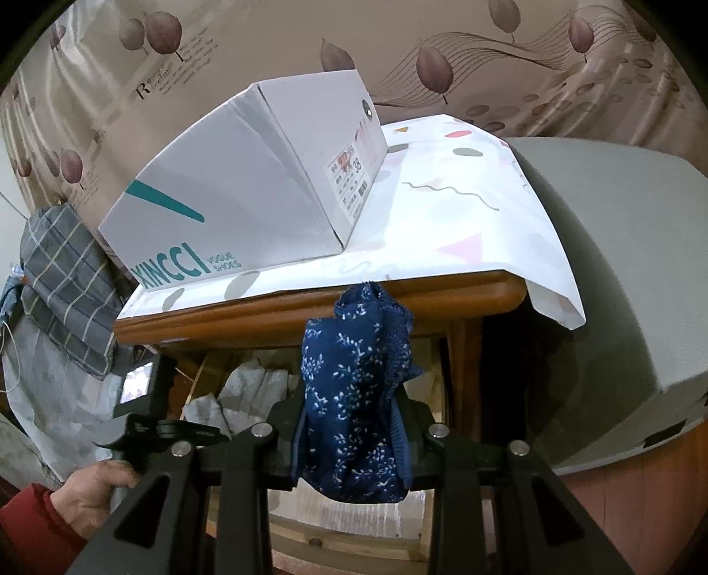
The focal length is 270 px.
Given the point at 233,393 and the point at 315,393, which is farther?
the point at 233,393

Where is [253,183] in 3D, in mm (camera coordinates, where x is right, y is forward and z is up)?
(-54, 136, 68)

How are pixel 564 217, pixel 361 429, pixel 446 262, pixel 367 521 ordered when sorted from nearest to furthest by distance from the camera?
pixel 361 429 < pixel 446 262 < pixel 564 217 < pixel 367 521

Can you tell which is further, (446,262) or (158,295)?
(158,295)

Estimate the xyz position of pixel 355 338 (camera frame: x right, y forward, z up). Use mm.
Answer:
(2, 93, -12)

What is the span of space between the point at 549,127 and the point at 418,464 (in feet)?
1.589

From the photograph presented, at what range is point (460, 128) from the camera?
0.915ft

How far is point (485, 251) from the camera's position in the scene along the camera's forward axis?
0.397 ft

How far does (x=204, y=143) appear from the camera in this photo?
11.7 cm

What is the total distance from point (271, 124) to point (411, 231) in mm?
99

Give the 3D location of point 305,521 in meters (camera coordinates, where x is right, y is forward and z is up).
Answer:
(-0.052, 0.242, -0.255)

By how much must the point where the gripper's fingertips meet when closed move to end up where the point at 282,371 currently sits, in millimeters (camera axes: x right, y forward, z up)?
(-97, 244, -59)

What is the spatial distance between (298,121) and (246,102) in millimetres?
34

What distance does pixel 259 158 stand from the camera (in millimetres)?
123

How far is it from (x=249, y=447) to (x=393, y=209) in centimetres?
16.7

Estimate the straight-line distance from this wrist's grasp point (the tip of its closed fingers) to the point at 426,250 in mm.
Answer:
76

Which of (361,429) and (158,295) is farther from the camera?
(158,295)

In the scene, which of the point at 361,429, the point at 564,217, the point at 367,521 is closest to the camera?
the point at 361,429

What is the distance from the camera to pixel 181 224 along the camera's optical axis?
0.171 metres

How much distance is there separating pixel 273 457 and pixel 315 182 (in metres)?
0.131

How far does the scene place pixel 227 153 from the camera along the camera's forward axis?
0.122 metres

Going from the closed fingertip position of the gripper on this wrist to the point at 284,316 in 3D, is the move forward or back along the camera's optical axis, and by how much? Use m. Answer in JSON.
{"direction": "forward", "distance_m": 0.035}

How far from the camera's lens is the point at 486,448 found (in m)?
0.068

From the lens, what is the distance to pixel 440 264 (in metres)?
0.126

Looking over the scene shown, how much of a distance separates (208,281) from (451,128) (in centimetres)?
34.1

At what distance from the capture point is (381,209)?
0.186 metres

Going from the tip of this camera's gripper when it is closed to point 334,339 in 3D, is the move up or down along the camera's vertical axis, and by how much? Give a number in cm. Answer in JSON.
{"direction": "up", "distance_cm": 2.4}
